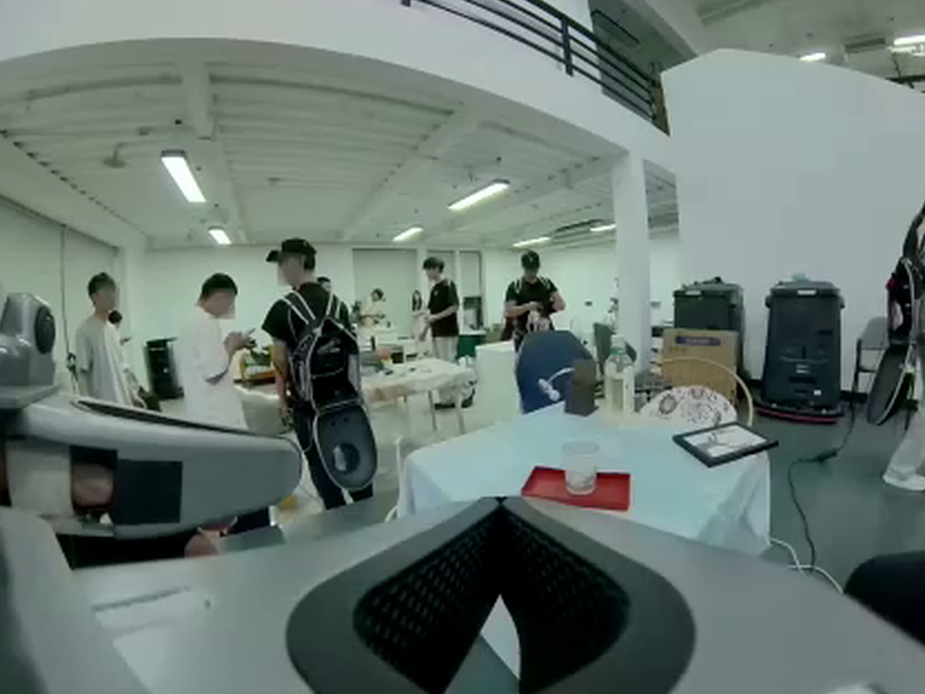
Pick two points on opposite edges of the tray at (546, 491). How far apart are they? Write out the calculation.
Real span ≈ 20.1 cm
Edges: (524, 484), (631, 493)
Apparent span = √((631 - 524)² + (493 - 484)²) = 107 px
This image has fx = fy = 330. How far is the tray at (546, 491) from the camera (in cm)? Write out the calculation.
Distance from the camera = focal length · real span / apparent span = 330 · 20.1 / 107 = 62.0 cm
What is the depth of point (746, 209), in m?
2.712
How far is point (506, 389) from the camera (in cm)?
427.8
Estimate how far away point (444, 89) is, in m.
1.764
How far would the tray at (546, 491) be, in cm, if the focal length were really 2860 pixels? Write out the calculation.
Distance from the camera = focal length · real span / apparent span = 2860 · 20.1 / 107 = 537.3 cm
